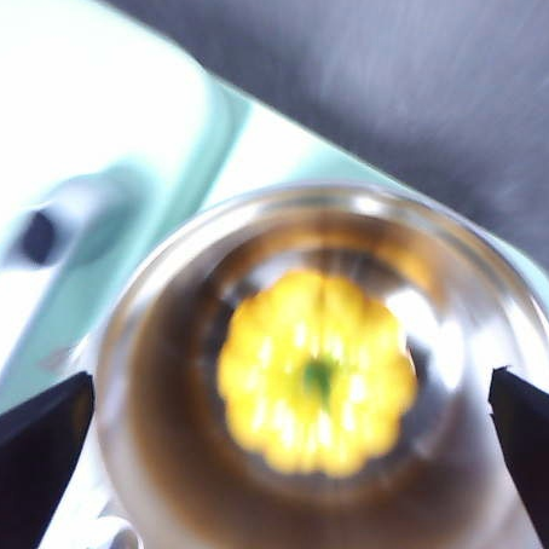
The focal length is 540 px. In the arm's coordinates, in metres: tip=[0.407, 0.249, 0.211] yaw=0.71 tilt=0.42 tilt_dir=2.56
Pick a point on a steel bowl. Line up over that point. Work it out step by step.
Steel bowl: at (191, 489)
Going straight down, the gripper lands at: (316, 344)
Offset right in the picture ≈ -0.044 m
Offset up in the picture ≈ -0.052 m
Picture right, in the arm's axes = (cos(yaw), sin(yaw)) = (cos(0.71), sin(0.71)) = (0.758, 0.652)
Picture up, in the arm's axes = (-sin(yaw), cos(yaw)) = (-0.652, 0.758)
Move = offset right · picture right + offset up · picture up = -0.044 · (0.758, 0.652) + (-0.052) · (-0.652, 0.758) = (0.001, -0.068) m
New position = tip + move = (0.407, 0.249) + (0.001, -0.068) = (0.408, 0.181) m
Distance to move = √(0.001² + (-0.068)²) = 0.068 m
Lined up before moving (within 0.02 m)? 0.068 ≥ 0.02, so no
